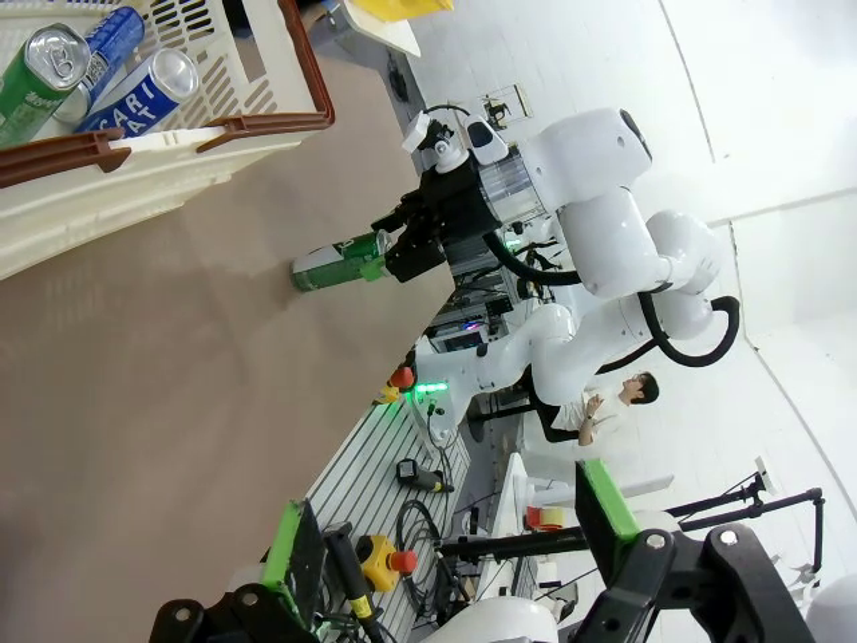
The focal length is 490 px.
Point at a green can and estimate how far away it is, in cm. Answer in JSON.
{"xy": [352, 260], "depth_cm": 59.5}
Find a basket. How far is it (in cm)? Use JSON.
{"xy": [75, 188], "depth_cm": 19.9}
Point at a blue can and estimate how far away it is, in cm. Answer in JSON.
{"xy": [111, 40], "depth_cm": 32.7}
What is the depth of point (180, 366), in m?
0.434
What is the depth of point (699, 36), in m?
3.132
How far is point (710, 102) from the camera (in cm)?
336.4
